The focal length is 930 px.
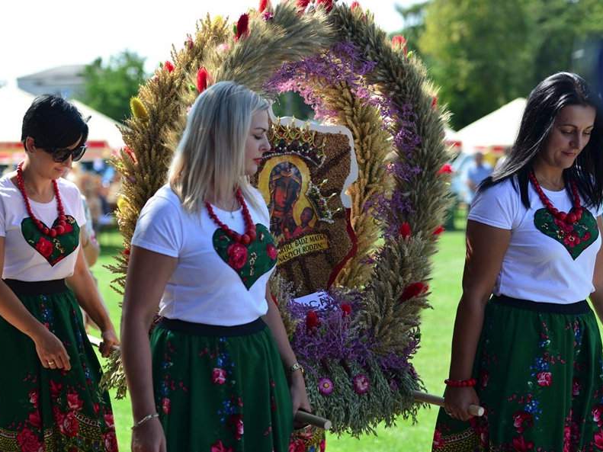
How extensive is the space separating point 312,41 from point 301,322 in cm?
111

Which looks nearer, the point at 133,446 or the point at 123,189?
the point at 133,446

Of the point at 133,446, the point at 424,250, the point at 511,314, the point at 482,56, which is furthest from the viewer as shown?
the point at 482,56

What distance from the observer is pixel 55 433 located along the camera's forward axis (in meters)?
3.72

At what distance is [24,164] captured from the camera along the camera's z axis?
3.79 metres

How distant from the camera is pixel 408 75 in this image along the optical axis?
3977 millimetres

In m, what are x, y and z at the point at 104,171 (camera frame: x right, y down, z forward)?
(-7.67, -2.10, 36.02)

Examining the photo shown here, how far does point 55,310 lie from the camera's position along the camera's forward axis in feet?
12.4

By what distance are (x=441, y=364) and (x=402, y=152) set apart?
4196 millimetres

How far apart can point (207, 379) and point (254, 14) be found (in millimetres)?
1456

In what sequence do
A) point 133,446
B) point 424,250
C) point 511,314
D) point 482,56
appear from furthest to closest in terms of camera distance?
point 482,56 → point 424,250 → point 511,314 → point 133,446

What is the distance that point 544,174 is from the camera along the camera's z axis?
3.44 metres

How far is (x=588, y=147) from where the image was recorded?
3565 mm

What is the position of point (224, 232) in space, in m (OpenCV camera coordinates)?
(-0.23, 0.02, 2.81)

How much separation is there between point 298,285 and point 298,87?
871 millimetres

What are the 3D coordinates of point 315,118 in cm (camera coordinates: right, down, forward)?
(6, -51, 438)

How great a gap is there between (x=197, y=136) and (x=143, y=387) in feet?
2.46

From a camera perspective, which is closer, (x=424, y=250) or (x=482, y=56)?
(x=424, y=250)

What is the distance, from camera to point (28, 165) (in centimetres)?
374

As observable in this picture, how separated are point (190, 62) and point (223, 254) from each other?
3.16 feet

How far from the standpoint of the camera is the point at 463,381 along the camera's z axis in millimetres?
3351

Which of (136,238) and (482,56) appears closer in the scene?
(136,238)

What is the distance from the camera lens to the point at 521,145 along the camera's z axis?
344cm
